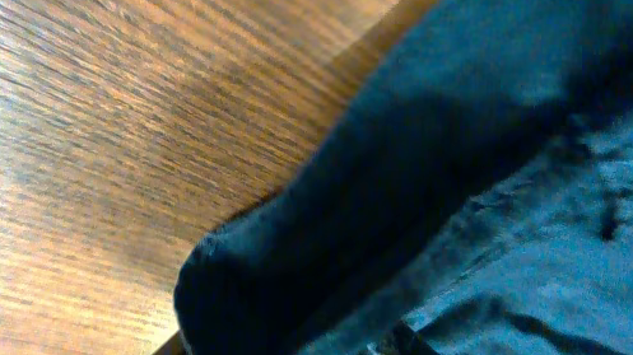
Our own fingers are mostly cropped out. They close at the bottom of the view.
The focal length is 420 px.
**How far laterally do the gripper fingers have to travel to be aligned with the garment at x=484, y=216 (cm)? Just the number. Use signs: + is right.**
3.9

